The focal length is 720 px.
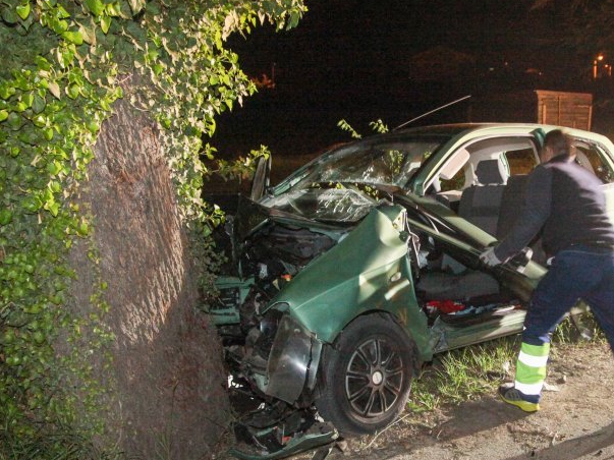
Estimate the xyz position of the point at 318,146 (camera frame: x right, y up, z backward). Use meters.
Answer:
(0.37, 2.73, -23.62)

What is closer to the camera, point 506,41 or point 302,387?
point 302,387

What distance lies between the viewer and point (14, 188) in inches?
141

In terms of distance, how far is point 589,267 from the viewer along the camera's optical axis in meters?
4.50

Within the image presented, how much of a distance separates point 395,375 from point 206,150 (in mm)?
1893

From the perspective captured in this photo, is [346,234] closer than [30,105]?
No

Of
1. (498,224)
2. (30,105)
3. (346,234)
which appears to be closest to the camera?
(30,105)

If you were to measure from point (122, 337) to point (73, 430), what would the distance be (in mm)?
549

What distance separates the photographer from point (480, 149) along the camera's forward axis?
6.50 m

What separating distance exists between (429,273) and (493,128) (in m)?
1.23

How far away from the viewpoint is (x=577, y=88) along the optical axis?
28805mm

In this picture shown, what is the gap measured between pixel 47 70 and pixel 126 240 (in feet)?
3.32

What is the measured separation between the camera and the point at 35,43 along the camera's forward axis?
11.3 feet

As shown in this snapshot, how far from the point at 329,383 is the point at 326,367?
0.09 meters

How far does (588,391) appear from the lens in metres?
5.08

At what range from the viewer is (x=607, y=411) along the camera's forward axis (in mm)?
4738

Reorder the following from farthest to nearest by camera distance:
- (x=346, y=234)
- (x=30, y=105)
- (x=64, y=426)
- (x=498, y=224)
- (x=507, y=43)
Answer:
(x=507, y=43) > (x=498, y=224) > (x=346, y=234) > (x=64, y=426) > (x=30, y=105)

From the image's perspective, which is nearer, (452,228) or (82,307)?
(82,307)

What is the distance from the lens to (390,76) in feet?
96.1

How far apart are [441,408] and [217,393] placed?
1.56m

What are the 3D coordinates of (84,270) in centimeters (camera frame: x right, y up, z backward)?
(-116, -21, -381)

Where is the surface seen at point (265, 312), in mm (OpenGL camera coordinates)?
(-249, -496, -4320)

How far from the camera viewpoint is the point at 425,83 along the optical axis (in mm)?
28758
